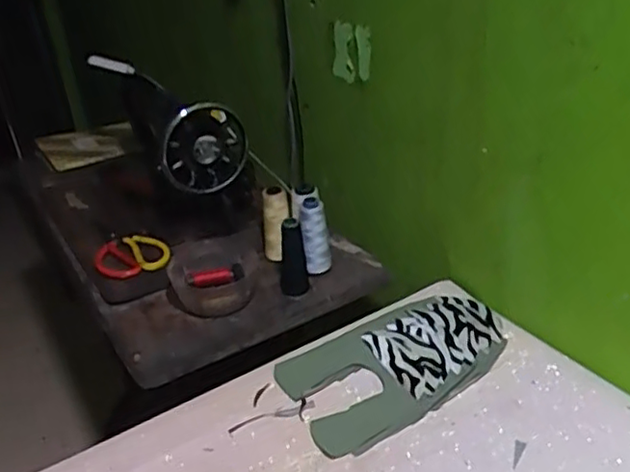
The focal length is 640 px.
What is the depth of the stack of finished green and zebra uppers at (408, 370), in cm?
74.3
